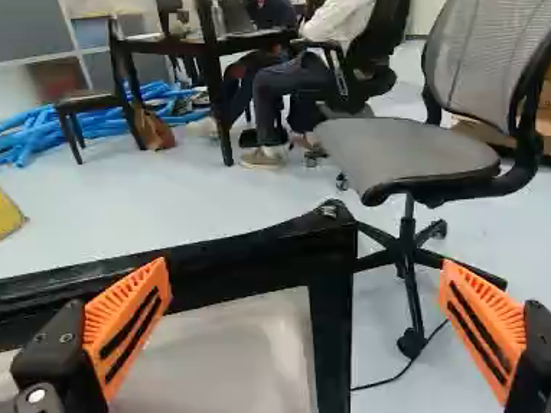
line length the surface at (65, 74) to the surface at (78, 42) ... 31 centimetres
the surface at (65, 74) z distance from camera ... 323 centimetres
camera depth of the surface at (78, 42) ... 323 centimetres
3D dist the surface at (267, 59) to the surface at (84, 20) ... 187 centimetres
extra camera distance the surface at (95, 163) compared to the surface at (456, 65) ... 160 centimetres
